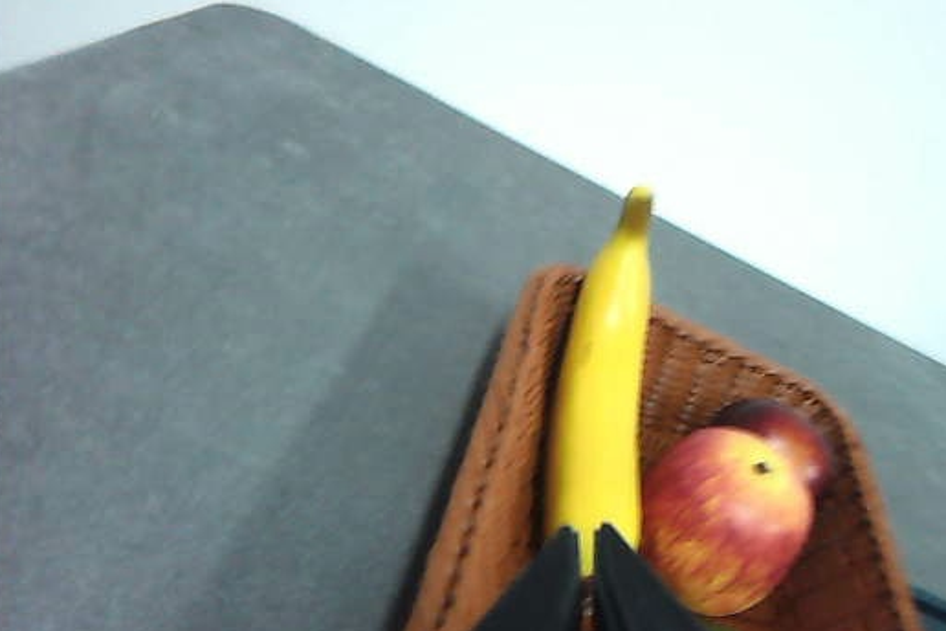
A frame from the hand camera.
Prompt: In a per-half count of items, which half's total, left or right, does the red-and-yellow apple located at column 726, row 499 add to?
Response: right

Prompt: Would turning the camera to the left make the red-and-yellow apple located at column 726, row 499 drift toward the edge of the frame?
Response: yes

